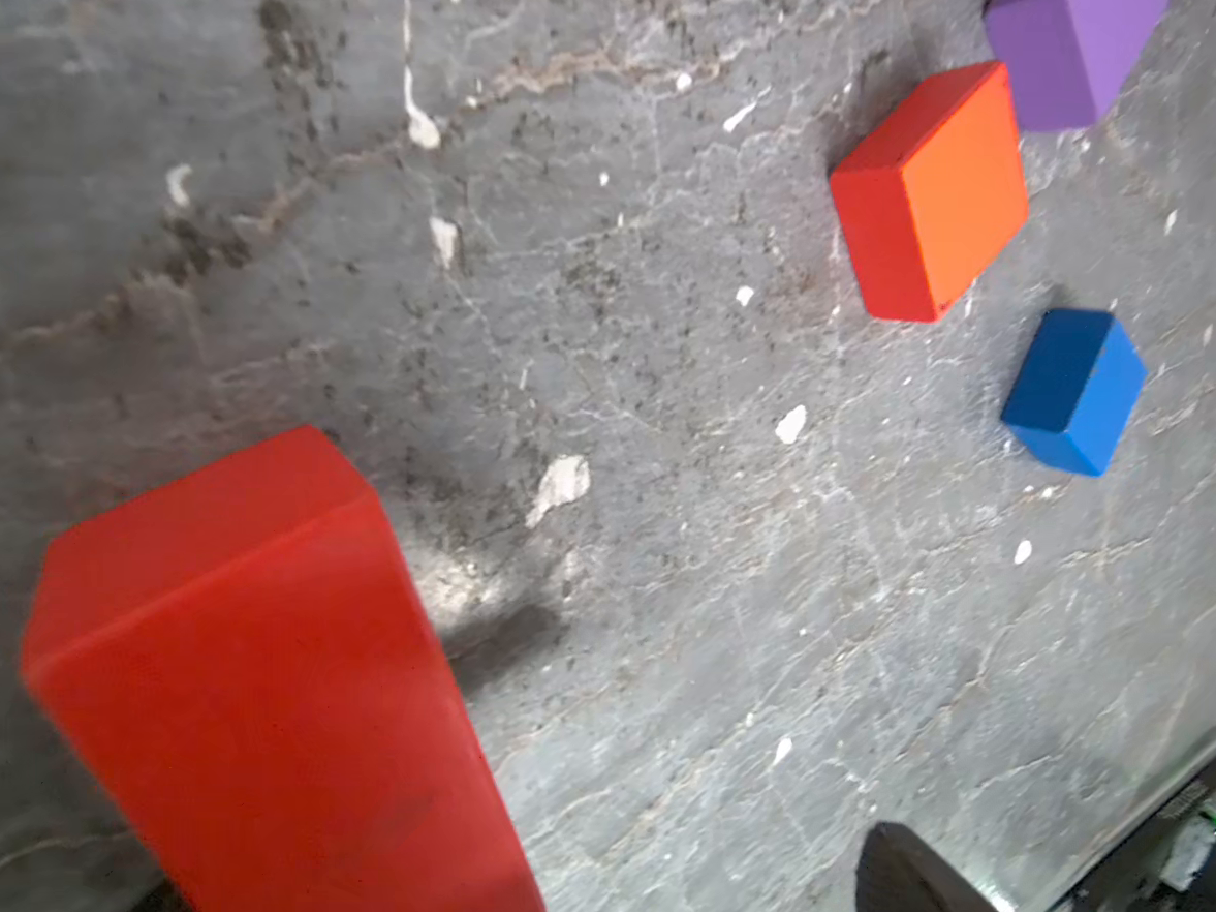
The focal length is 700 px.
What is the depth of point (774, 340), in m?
0.126
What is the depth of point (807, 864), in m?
0.176
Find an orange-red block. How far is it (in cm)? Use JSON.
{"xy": [928, 187], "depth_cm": 11.5}
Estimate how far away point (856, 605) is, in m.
0.160
